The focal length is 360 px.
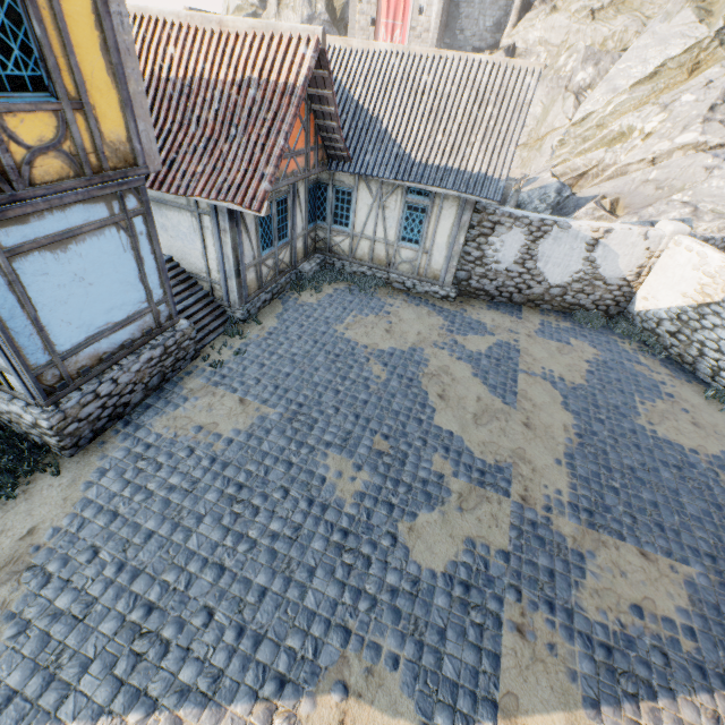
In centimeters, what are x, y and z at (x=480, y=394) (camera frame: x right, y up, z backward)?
(291, -79, -890)

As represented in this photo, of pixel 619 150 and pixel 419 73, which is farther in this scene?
pixel 619 150

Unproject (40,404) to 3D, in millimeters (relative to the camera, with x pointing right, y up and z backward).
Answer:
(-5324, -702, -5988)

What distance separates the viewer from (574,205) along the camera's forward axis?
18.9 m

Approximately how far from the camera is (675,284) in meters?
10.9

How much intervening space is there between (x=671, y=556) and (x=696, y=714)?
2223 mm

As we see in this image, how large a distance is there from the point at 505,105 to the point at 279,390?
9.87m

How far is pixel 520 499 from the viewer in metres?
6.77

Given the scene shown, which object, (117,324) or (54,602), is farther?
(117,324)

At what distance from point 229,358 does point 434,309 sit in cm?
655

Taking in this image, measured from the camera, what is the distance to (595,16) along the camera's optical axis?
94.3ft

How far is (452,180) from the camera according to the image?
33.3 feet

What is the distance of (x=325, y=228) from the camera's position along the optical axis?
12.6m

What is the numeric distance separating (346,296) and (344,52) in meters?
7.41

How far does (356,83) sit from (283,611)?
1336 centimetres

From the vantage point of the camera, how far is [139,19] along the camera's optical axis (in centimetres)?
838

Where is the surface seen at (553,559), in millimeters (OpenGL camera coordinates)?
(3143, -3236, -5969)

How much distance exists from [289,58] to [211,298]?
576cm

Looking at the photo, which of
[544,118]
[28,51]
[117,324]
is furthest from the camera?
[544,118]

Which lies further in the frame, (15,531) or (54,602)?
(15,531)

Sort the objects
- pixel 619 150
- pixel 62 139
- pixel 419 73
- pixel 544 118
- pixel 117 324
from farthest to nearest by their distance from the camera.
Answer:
1. pixel 544 118
2. pixel 619 150
3. pixel 419 73
4. pixel 117 324
5. pixel 62 139

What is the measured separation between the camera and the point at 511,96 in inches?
396

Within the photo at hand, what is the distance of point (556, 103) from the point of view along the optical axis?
91.0ft
